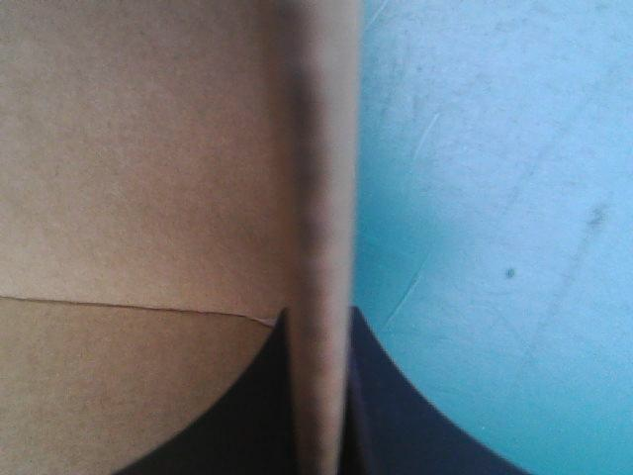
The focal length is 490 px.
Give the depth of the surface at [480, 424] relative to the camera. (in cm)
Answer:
That's 20.2 cm.
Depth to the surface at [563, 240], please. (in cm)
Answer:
Approximately 19.0 cm.
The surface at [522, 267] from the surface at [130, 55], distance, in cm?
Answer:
Roughly 16.5 cm.
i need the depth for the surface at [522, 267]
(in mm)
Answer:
About 193 mm from the camera.
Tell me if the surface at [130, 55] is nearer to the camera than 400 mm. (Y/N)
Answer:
Y
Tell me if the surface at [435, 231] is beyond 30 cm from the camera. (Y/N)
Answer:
N
